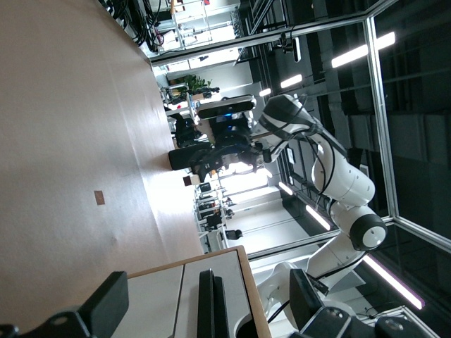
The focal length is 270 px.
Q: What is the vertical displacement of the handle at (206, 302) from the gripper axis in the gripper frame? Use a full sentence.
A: In the gripper's own frame, the handle at (206, 302)'s up/down displacement from the approach line is 8.0 centimeters down.
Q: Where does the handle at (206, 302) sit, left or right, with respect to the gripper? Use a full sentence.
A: Relative to the end effector, the handle at (206, 302) falls on the left.
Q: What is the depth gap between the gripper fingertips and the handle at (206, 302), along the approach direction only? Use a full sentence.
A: Counting only the direction the gripper points, the handle at (206, 302) is ahead of the jaw tips by 10.5 centimeters.
